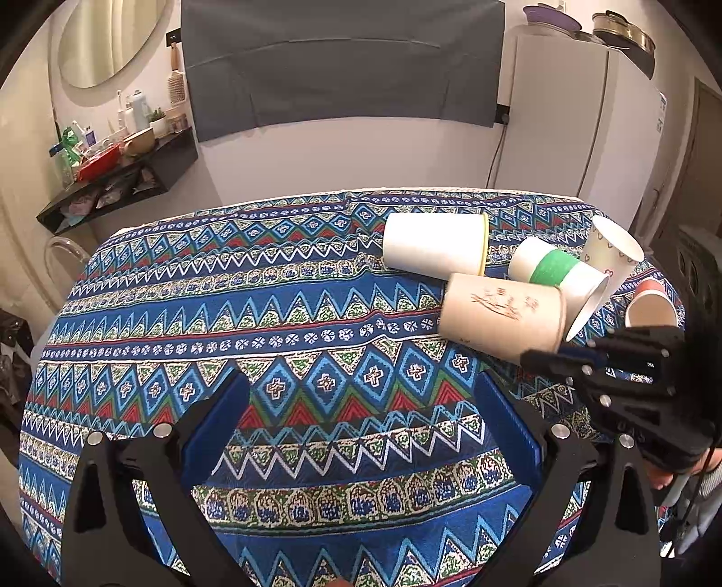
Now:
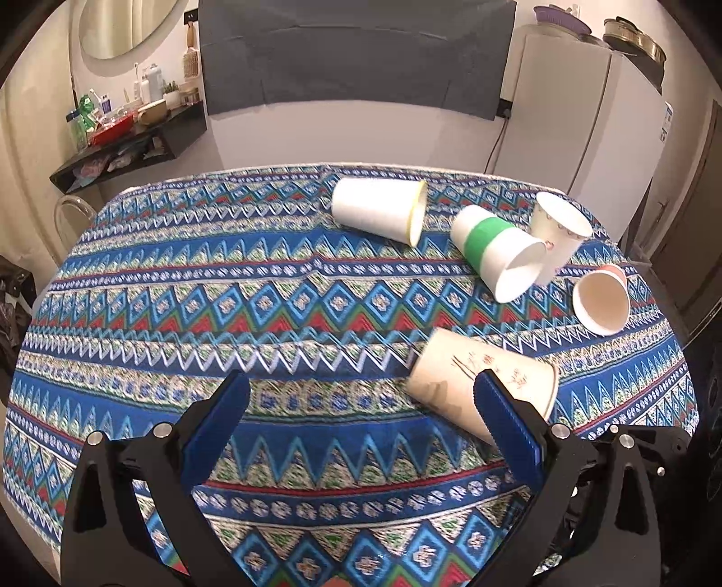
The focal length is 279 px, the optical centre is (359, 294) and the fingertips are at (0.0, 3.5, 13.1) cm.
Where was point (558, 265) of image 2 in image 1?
[613, 291]
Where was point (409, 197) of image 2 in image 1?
[476, 234]
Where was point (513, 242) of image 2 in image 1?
[586, 280]
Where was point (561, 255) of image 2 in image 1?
[617, 282]
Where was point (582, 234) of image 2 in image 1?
[638, 259]
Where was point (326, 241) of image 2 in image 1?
[380, 291]
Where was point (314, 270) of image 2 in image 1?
[378, 332]
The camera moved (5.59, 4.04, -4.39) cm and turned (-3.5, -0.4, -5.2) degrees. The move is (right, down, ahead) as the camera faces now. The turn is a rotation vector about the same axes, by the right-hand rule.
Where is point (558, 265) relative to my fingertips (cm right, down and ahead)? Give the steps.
In image 1: (613, 291)
Lens distortion: too large to triangulate
Depth by eye ≈ 24.7 cm
Right of the camera ≈ 21.7 cm
Down from the camera ≈ -3.1 cm
From the fingertips = (right, down, depth) - fingertips = (21.7, -3.1, 24.7) - (0.0, 3.5, 13.1) = (21.7, -6.6, 11.6) cm
Between the fingers? no
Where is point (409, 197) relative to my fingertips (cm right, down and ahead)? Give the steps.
In image 1: (476, 234)
Lens distortion: too large to triangulate
Depth by eye ≈ 24.9 cm
Right of the camera ≈ 4.7 cm
Down from the camera ≈ -9.2 cm
From the fingertips = (right, down, depth) - fingertips = (4.7, -9.2, 24.9) - (0.0, 3.5, 13.1) = (4.7, -12.7, 11.8) cm
Between the fingers? no
